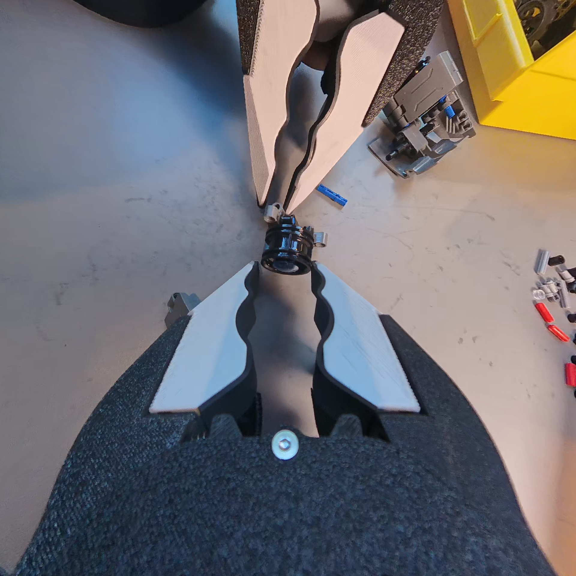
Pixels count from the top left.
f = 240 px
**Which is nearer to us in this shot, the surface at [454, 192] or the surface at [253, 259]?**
the surface at [253, 259]

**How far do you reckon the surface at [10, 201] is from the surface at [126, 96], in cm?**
10.1cm

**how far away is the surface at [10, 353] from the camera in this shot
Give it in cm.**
12.2cm

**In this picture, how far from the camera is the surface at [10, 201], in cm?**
14.0cm

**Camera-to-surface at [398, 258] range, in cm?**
18.1cm

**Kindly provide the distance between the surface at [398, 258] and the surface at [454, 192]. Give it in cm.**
8.9cm

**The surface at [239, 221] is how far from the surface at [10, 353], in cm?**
14.0cm

